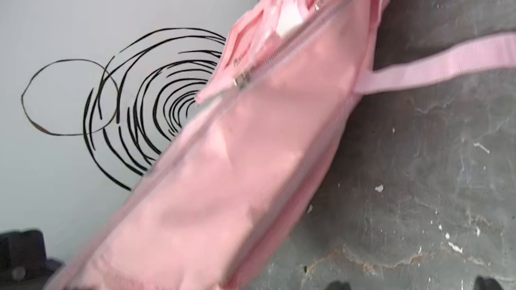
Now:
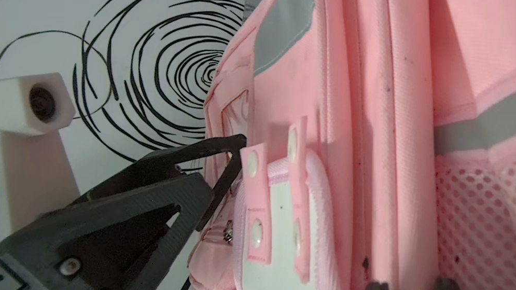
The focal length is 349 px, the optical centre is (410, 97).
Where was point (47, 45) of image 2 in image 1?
[75, 70]
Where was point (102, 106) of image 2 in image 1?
[104, 127]
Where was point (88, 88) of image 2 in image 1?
[97, 110]
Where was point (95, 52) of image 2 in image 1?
[111, 80]
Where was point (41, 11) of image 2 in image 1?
[80, 44]
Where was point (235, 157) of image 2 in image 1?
hidden
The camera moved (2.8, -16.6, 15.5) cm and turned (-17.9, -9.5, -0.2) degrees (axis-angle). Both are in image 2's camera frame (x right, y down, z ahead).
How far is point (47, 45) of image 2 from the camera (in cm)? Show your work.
Same point in image 1: (75, 70)
Lens distortion: small
Without the rotation = (75, 70) rotated by (17.9, 9.5, 0.2) degrees = (154, -36)
Disparity in x = 154 − 47 = 107 px
Pixels from centre = 154 − 410 = -256 px
Depth = (focal length × move right − pixels from centre × move ahead) ÷ disparity = (349 × 2.8 − (-256) × 15.5) ÷ 107 = (977.2 − (-3968)) ÷ 107 = 4945.2 ÷ 107 = 46.2 cm
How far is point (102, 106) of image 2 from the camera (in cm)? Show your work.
Same point in image 1: (104, 127)
Lens distortion: small
Without the rotation = (104, 127) rotated by (17.9, 9.5, 0.2) degrees = (189, 18)
Disparity in y = 18 − 106 = -88 px
Pixels from centre = 18 − 97 = -79 px
Depth = (focal length × move down − pixels from centre × move ahead) ÷ disparity = (349 × (-16.6) − (-79) × 15.5) ÷ (-88) = (-5793.4 − (-1224.5)) ÷ (-88) = -4568.9 ÷ (-88) = 51.9 cm
